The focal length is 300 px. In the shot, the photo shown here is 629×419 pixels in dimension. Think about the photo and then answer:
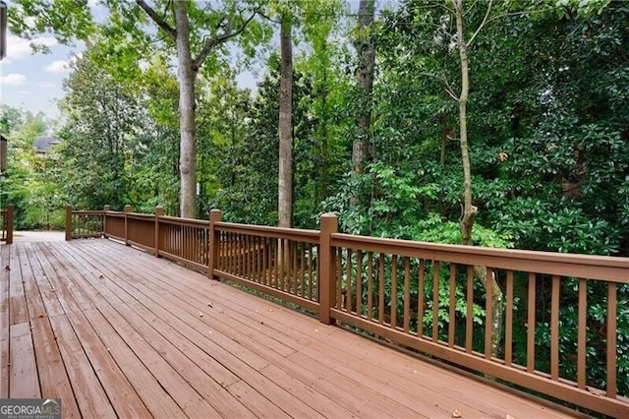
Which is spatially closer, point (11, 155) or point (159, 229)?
point (159, 229)

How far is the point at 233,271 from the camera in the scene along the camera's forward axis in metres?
3.95

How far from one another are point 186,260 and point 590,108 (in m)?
6.20

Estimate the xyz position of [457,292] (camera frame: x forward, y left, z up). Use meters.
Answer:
(4.32, -2.09, -1.21)

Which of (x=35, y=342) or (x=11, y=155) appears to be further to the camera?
(x=11, y=155)

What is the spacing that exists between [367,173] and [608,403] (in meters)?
4.11

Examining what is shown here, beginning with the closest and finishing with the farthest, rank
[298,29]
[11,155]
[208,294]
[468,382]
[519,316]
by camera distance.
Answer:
1. [468,382]
2. [208,294]
3. [519,316]
4. [298,29]
5. [11,155]

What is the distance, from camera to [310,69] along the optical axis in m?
8.75

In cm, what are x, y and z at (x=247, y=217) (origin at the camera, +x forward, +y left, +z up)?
(879, 200, -25)

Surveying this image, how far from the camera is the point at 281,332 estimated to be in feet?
8.39

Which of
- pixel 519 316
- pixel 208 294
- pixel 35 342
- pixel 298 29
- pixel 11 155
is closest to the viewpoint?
pixel 35 342

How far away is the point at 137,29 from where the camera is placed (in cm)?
785

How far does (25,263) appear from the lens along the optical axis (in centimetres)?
512

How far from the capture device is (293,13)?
21.4ft

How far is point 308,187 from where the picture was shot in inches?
357

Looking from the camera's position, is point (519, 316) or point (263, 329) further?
point (519, 316)

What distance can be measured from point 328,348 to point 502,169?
3.59m

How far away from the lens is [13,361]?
6.50ft

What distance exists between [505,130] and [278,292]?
409cm

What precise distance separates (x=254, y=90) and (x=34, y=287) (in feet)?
27.2

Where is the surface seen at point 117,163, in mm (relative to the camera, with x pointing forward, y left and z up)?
(13109, 8734, 2026)

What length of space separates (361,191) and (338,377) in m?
3.45

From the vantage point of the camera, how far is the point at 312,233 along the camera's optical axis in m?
2.87
